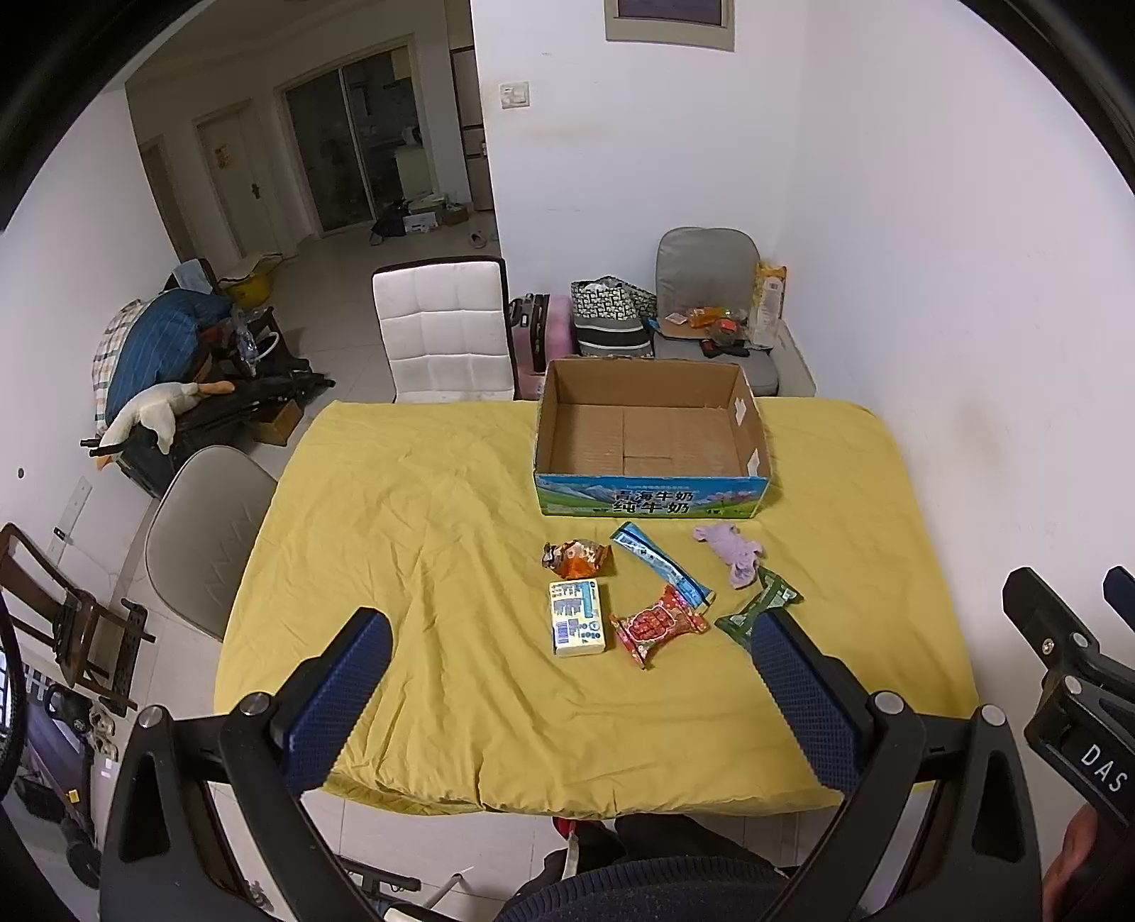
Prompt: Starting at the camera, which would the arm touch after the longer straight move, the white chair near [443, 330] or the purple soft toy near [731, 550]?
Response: The white chair.

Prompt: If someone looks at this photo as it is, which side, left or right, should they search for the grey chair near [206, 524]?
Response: Left.

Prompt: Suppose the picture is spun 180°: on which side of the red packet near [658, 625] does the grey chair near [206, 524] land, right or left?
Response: Right.

